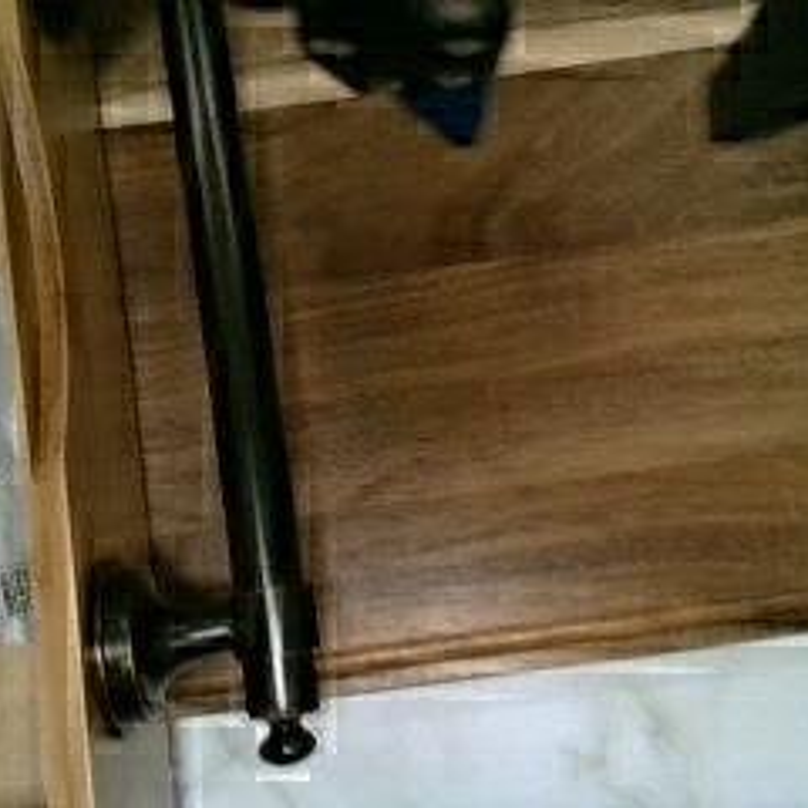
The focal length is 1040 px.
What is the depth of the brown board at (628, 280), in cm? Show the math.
Physical size ≈ 21.9 cm
Edges: (598, 68), (680, 645)
Size in pixels = √((680 − 598)² + (645 − 68)²) = 583 px
Distance = focal length × physical size / size in pixels = 1040 × 21.9 / 583 = 39.1 cm
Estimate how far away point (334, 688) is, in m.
0.37
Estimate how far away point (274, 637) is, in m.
0.30
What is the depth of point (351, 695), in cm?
36.7
